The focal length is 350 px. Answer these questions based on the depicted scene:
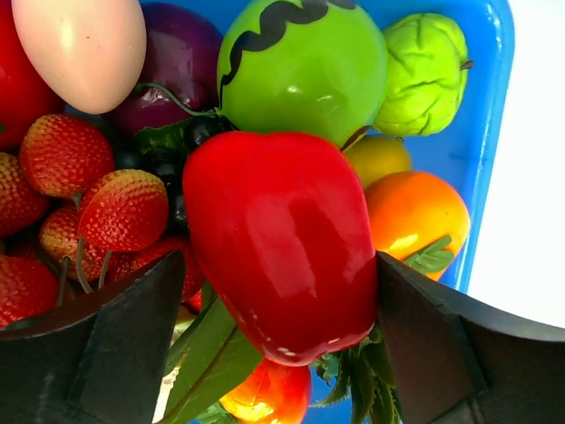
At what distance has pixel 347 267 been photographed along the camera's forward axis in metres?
0.127

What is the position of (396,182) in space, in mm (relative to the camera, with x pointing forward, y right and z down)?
(206, 67, -17)

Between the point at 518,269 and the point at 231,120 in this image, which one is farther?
the point at 518,269

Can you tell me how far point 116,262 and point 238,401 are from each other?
0.102m

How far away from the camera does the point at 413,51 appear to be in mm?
186

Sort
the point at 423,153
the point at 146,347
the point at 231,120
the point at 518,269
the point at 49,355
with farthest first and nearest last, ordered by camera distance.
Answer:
the point at 518,269 > the point at 423,153 > the point at 231,120 > the point at 146,347 > the point at 49,355

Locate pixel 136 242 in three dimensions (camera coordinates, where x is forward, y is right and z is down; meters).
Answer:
(0.156, -0.065, 0.014)

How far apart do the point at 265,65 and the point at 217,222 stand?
0.230 feet

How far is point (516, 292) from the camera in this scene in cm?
45.2

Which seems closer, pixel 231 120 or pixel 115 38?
pixel 115 38

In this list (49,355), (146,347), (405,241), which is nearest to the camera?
(49,355)

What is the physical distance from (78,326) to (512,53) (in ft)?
0.821

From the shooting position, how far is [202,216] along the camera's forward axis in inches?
5.14

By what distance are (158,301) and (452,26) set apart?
0.205 m

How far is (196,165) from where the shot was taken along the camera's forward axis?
13.4 centimetres

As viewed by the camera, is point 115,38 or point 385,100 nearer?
point 115,38

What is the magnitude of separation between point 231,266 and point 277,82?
0.079 m

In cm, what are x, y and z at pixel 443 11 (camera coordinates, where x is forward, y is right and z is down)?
(19.9, 9.1, -11.3)

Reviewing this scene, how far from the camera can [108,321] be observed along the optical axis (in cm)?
8.6

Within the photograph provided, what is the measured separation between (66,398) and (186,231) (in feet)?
0.397

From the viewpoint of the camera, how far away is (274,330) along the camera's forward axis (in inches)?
4.88

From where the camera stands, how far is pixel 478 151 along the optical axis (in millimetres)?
221

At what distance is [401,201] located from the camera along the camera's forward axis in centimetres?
19.8
